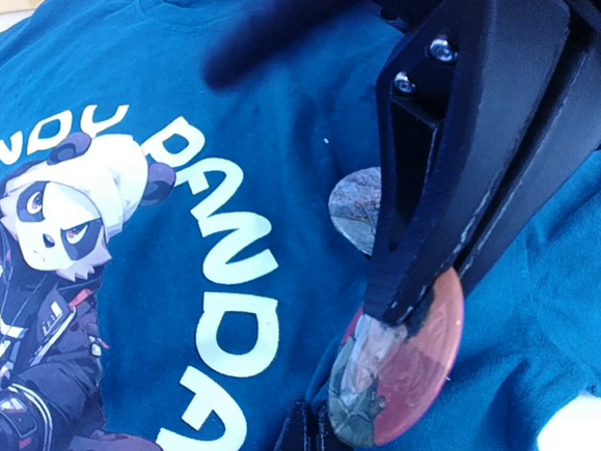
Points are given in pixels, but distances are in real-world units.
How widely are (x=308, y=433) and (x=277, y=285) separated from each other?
52 millimetres

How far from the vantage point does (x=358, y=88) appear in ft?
0.53

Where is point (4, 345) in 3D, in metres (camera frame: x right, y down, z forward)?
(-0.120, 0.048, 0.109)

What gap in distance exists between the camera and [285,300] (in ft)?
0.39

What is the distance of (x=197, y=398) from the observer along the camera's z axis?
10.3 cm

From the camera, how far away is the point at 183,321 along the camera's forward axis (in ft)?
0.38

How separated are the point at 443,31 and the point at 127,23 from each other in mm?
233

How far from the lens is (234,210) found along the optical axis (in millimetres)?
134

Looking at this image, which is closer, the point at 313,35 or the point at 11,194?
the point at 11,194

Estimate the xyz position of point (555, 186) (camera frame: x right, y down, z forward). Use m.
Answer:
(0.051, -0.008, 0.061)

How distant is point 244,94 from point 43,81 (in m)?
0.15

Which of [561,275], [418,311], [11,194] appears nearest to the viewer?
[418,311]

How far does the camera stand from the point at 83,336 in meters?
0.11

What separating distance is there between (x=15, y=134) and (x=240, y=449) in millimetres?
207

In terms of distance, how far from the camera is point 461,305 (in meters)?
0.06

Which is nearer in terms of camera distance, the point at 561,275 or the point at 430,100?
the point at 430,100

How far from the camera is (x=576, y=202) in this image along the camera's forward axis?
0.12 meters

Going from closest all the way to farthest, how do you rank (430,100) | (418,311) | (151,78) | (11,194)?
(418,311) < (430,100) < (11,194) < (151,78)

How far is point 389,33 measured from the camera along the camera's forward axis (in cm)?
18.3

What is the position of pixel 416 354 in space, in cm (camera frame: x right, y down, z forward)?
(2.1, 2.3, 6.1)

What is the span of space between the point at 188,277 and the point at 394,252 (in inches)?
3.09

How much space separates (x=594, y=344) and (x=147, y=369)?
156 millimetres
